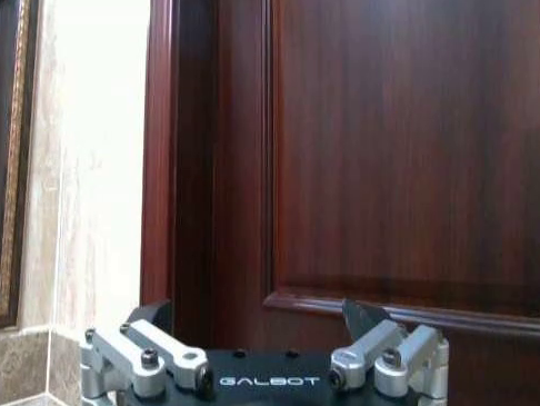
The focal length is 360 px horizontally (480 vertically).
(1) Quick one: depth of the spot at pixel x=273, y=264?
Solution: 0.626 m
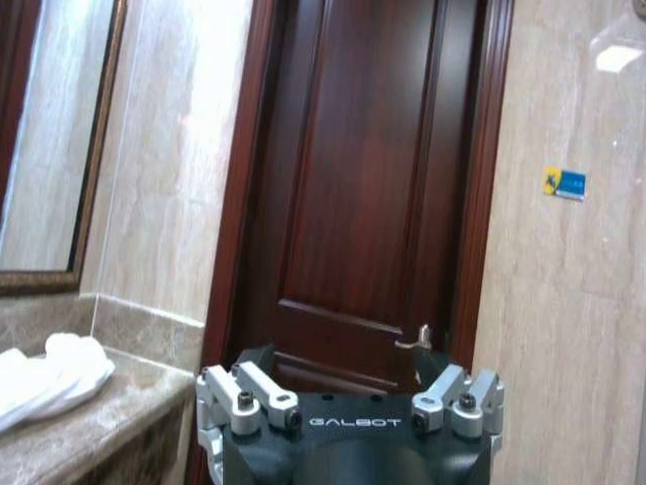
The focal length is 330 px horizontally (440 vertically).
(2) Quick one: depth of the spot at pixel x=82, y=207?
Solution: 0.962 m
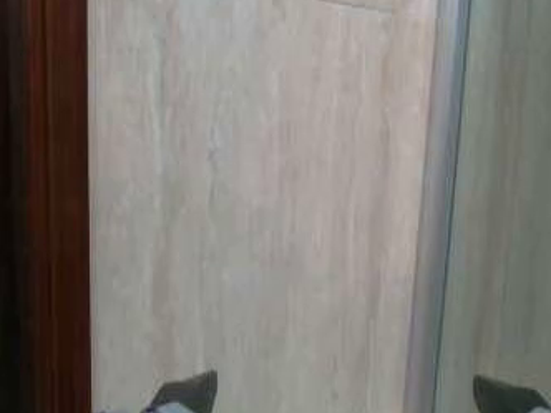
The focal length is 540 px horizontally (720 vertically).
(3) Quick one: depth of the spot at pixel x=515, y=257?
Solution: 0.717 m
